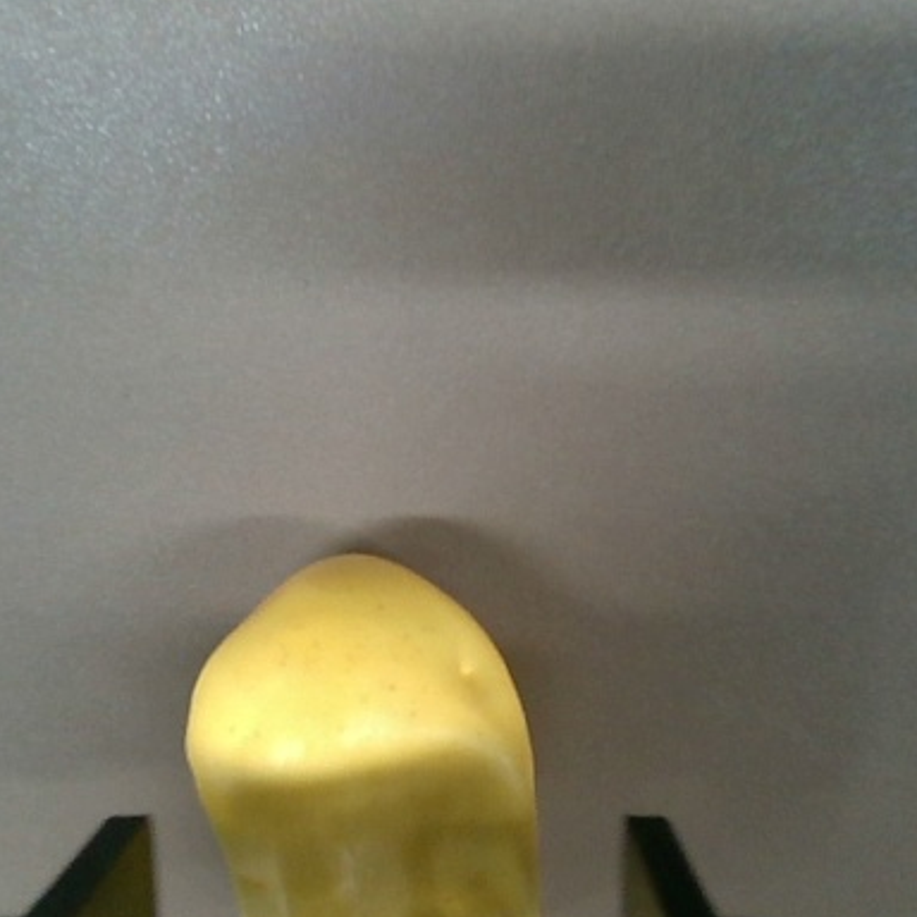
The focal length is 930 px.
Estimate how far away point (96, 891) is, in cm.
13.0
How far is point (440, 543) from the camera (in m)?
0.167
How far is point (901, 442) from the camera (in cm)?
15.4
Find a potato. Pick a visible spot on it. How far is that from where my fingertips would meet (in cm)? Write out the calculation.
Where the fingertips would meet: pixel (388, 887), depth ~ 16.4 cm
Potato: pixel (357, 741), depth ~ 13.6 cm
Ahead = object depth - fingertip depth = 13.6 - 16.4 = -2.8 cm
Right of the fingertips ~ -0.3 cm
Down from the fingertips ~ -3.2 cm
Distance = sqrt(ahead**2 + right**2 + down**2) = sqrt((-2.8)**2 + (-0.3)**2 + (-3.2)**2) = 4.3 cm
